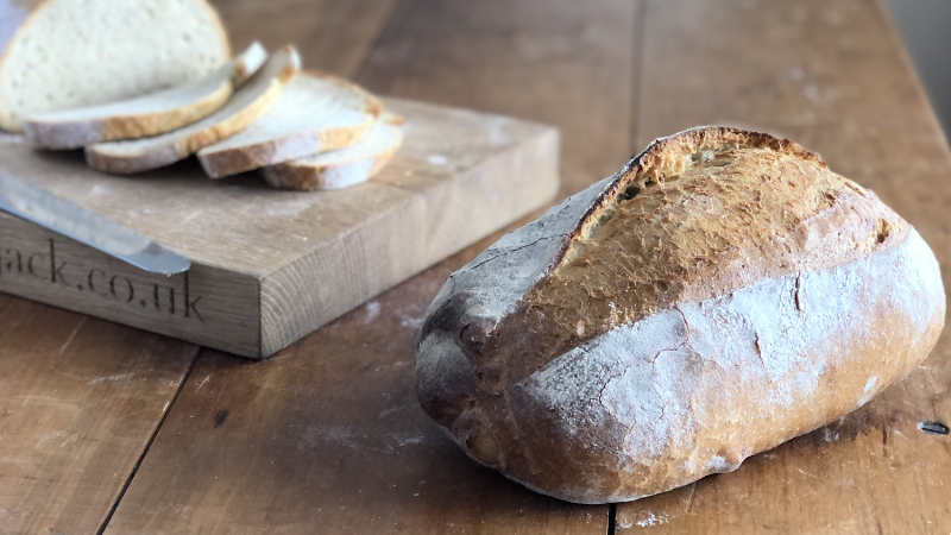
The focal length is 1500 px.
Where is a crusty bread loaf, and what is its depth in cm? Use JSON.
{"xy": [676, 320], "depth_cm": 57.9}
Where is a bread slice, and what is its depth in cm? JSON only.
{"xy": [143, 109], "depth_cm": 84.4}
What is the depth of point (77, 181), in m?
0.800
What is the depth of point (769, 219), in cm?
61.1
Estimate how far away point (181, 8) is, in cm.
92.4
